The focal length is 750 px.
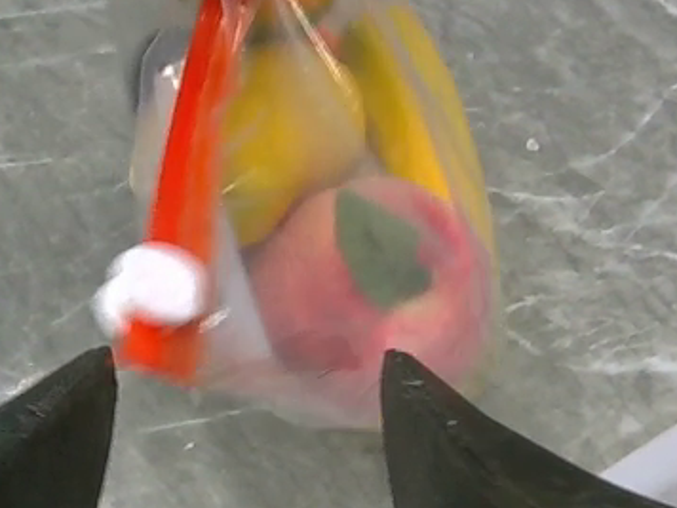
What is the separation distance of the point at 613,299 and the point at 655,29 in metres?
0.17

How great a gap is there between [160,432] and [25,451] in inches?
10.22

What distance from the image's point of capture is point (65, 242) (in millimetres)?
382

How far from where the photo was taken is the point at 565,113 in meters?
0.41

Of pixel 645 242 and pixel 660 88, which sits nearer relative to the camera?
pixel 645 242

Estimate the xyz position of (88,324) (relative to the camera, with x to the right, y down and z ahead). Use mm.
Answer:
(-125, 35, 364)

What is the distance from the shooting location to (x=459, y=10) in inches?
17.29

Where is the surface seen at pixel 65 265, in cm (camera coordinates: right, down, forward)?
(-14.2, 0.6, 37.7)

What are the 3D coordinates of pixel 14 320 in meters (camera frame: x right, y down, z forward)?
(-0.165, 0.034, 0.365)

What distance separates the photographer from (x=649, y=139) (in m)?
0.40

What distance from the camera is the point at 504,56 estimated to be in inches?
16.76

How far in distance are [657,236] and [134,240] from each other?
0.26 metres

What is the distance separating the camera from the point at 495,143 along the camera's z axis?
403 mm

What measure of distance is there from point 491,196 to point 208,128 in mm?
239

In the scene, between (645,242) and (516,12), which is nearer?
(645,242)

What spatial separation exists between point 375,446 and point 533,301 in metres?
0.10

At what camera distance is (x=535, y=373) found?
0.35 metres

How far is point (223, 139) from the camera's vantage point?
18.2 centimetres

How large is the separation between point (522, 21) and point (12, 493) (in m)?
0.41

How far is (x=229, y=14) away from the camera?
0.599 feet
